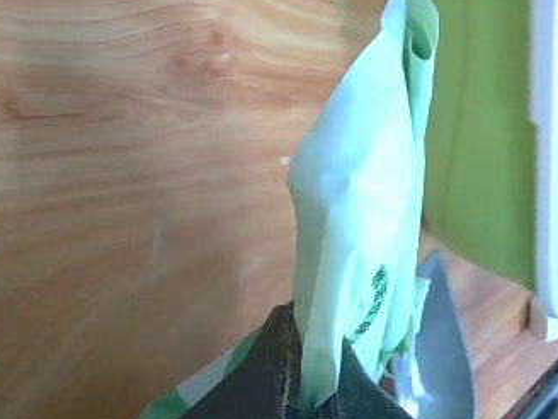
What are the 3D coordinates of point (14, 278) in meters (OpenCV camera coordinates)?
(-0.070, 0.018, 0.178)

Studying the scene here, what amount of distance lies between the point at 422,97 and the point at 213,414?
78 millimetres

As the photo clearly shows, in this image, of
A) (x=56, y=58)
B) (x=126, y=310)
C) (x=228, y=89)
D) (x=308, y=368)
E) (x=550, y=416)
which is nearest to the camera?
(x=308, y=368)

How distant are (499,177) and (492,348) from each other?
0.244 m

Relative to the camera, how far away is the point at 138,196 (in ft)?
0.681

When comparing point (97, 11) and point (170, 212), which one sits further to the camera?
point (170, 212)

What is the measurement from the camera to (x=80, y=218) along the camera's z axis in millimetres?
192

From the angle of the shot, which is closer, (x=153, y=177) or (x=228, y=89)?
(x=153, y=177)

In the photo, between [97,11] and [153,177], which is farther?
[153,177]

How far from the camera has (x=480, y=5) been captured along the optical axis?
10.83 inches

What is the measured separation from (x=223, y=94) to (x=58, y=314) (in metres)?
0.092

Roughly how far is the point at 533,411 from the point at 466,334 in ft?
0.790

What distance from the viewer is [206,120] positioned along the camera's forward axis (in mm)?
227

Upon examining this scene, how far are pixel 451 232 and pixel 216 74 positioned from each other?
0.171 metres

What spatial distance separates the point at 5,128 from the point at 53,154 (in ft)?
0.050

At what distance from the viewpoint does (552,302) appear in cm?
31.1

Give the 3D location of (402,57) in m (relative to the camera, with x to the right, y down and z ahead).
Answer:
(0.024, -0.030, 0.130)

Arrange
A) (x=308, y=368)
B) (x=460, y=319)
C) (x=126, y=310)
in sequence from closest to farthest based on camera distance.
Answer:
1. (x=308, y=368)
2. (x=126, y=310)
3. (x=460, y=319)

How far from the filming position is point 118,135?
19.9cm

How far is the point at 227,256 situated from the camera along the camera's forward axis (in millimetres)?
244

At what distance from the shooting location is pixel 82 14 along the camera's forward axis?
0.606 ft

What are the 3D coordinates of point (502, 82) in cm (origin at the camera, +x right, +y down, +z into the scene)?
(9.5, -5.4, 27.9)

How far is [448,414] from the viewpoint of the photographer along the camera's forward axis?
0.364m
